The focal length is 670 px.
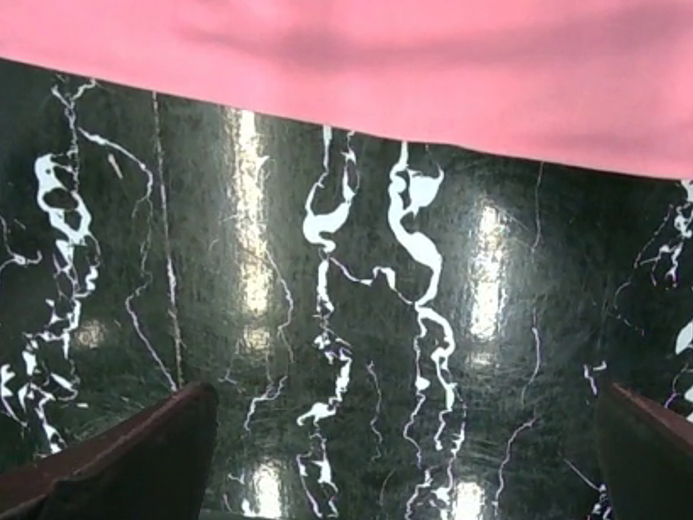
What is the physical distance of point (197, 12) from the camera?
0.925ft

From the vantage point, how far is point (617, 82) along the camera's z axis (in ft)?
0.839

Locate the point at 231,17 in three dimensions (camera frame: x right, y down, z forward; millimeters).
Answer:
(-45, -97, 280)

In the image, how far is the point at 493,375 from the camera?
1.036 feet

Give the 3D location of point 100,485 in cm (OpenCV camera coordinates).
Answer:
(-3.5, 3.3, 9.6)

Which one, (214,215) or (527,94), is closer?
(527,94)

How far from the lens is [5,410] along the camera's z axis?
388 mm

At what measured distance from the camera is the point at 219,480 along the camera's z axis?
0.375 m

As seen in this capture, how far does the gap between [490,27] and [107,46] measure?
0.159 m

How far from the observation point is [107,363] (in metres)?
0.362

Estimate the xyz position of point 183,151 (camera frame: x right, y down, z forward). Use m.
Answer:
(-0.072, -0.048, 0.310)

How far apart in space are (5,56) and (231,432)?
207 mm

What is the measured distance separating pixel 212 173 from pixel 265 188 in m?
0.025

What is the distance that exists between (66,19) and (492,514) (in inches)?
12.25

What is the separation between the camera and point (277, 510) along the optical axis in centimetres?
37.5

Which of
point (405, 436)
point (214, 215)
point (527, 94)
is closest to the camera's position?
point (527, 94)

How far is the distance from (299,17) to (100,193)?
0.420 feet

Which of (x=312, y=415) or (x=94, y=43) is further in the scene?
(x=312, y=415)

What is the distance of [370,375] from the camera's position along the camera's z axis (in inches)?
13.00

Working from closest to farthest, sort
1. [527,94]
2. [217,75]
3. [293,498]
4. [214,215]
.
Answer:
1. [527,94]
2. [217,75]
3. [214,215]
4. [293,498]

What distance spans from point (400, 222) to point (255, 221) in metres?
0.068

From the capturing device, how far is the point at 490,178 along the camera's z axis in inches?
11.17
